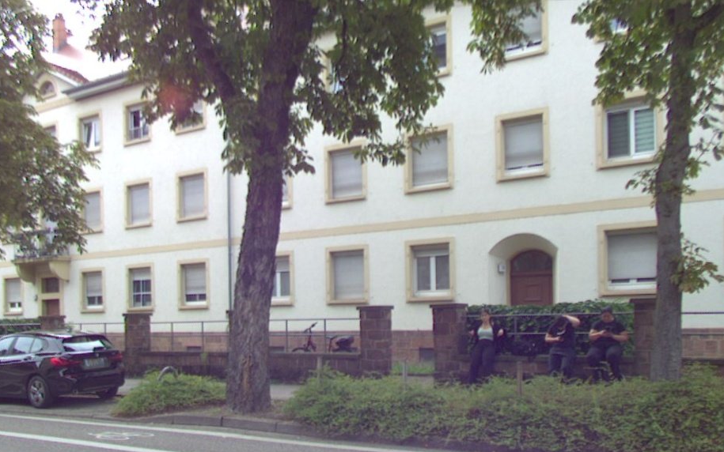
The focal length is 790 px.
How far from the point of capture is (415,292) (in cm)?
2242

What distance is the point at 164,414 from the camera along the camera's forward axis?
11.8 meters

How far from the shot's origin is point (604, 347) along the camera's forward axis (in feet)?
43.6

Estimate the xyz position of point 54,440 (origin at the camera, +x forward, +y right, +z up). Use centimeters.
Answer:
(946, -390, -263)

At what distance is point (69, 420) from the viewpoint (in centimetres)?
1224

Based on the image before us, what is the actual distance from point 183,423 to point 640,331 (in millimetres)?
7492

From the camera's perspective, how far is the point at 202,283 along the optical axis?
26.8 meters

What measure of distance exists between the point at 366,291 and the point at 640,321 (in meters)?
10.7

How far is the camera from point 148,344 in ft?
64.9

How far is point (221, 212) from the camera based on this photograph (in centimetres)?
2634

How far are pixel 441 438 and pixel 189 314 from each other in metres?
18.8

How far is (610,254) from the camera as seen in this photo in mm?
19750

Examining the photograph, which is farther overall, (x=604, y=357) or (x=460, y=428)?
(x=604, y=357)

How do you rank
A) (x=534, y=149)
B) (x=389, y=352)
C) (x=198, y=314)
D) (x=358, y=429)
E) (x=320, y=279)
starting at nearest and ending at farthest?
(x=358, y=429), (x=389, y=352), (x=534, y=149), (x=320, y=279), (x=198, y=314)

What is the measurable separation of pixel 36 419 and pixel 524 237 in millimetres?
13144

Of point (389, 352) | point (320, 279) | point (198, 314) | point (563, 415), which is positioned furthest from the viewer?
point (198, 314)

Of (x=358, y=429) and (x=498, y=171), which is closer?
(x=358, y=429)

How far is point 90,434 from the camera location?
1018cm

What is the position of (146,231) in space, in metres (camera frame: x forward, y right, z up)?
(28.23, -7.84, -0.19)

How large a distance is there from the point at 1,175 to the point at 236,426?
872 cm

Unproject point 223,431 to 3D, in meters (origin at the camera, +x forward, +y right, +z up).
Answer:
(10.54, -1.90, -2.75)

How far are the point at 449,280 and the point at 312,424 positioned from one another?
1194 centimetres

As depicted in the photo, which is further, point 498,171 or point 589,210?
point 498,171
